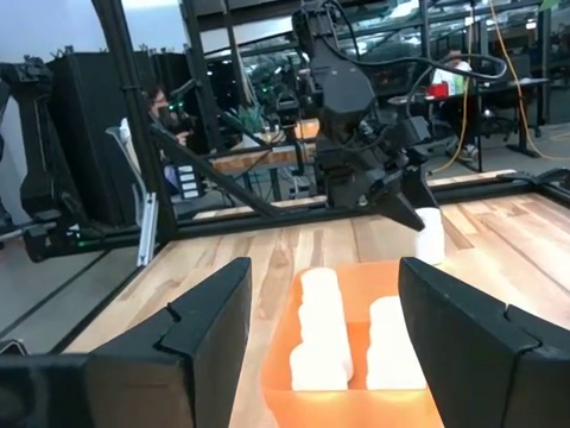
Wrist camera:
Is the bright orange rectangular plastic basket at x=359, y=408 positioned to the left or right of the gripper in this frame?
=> right
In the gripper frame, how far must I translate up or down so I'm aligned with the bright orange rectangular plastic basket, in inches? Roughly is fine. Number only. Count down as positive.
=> 6
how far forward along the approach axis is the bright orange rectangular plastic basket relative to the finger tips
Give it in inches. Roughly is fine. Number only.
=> 4
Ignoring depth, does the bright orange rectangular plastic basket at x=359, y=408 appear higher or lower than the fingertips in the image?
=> lower
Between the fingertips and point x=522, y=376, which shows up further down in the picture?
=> point x=522, y=376
